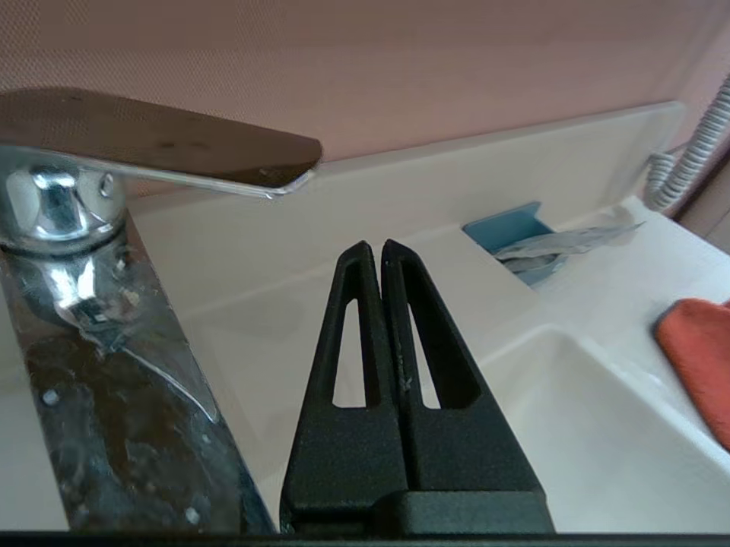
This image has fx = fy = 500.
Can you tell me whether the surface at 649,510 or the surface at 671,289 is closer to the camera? the surface at 649,510
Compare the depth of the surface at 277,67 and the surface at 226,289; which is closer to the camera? the surface at 277,67
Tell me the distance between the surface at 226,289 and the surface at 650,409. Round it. 0.31 m
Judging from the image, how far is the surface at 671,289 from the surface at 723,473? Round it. 0.26 m
